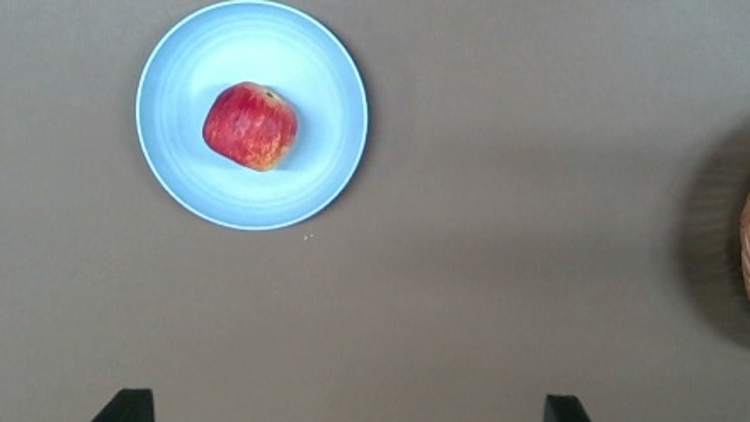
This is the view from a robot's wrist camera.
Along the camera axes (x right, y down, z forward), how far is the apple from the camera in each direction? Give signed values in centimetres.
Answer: (-11.0, -4.7, 52.1)
